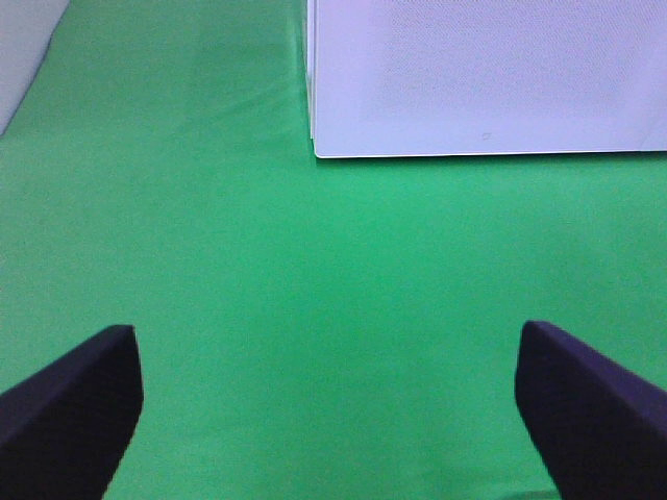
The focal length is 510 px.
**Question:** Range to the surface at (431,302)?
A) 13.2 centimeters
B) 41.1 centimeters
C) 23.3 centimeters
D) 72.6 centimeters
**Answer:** B

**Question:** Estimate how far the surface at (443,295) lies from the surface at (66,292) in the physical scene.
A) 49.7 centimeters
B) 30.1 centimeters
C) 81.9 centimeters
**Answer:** B

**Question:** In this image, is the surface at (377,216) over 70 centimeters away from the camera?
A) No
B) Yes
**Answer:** A

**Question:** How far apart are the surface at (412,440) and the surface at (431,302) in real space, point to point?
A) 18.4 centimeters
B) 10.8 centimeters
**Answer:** B

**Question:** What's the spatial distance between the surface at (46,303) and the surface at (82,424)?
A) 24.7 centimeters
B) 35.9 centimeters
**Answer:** B

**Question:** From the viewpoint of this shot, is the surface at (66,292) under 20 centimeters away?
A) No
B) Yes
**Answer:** A

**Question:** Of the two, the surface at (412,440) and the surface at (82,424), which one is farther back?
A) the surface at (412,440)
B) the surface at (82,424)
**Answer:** A

